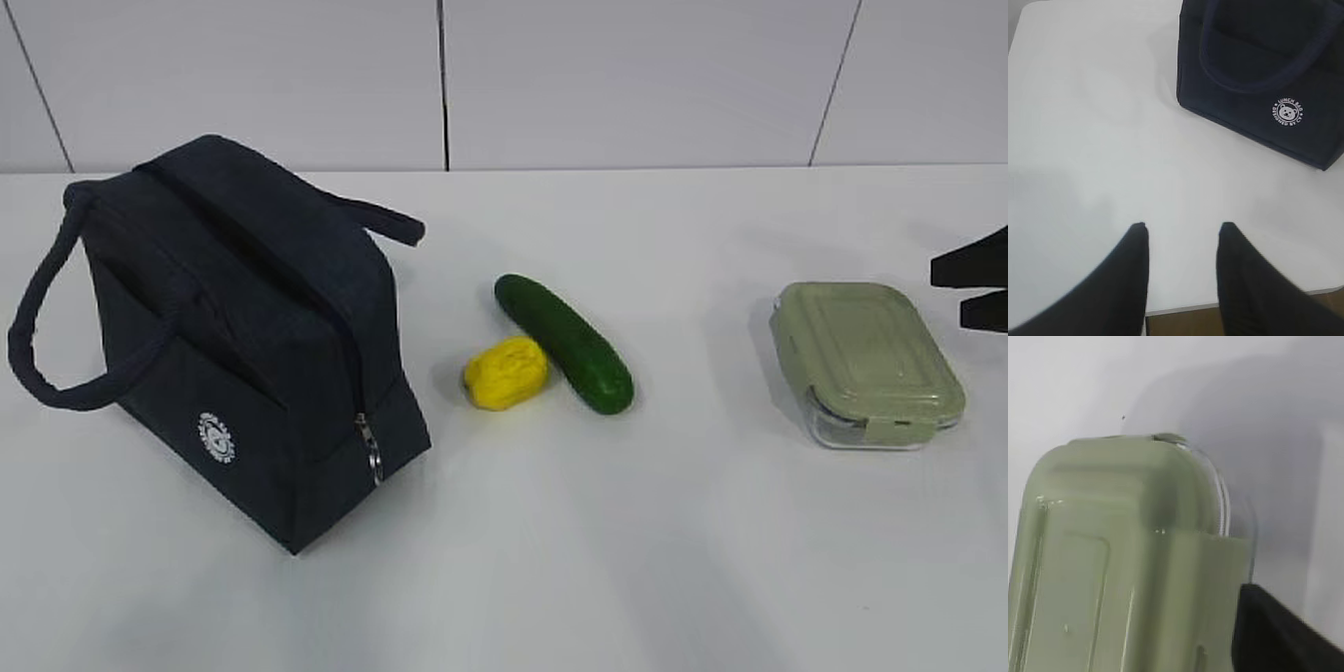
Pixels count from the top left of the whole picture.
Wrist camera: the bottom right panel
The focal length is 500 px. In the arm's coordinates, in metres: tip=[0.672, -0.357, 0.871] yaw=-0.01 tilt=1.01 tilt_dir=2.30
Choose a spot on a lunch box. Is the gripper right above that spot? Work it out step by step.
Lunch box: pixel (1120, 615)
Going straight down, the gripper lands at: (1208, 623)
Gap right in the picture: about -0.024 m
Gap up in the picture: about 0.003 m
Picture right, in the arm's axes = (cos(yaw), sin(yaw)) = (cos(-0.01), sin(-0.01)) = (1.000, -0.010)
Picture up, in the arm's axes = (-sin(yaw), cos(yaw)) = (0.010, 1.000)
Move = gap right * picture right + gap up * picture up = -0.024 * (1.000, -0.010) + 0.003 * (0.010, 1.000) = (-0.024, 0.003) m
Goal = tip + move = (0.672, -0.357) + (-0.024, 0.003) = (0.648, -0.354) m
Distance to move = sqrt((-0.024)^2 + 0.003^2) = 0.024 m
Lined up (within 0.02 m)? 0.024 >= 0.02, so no
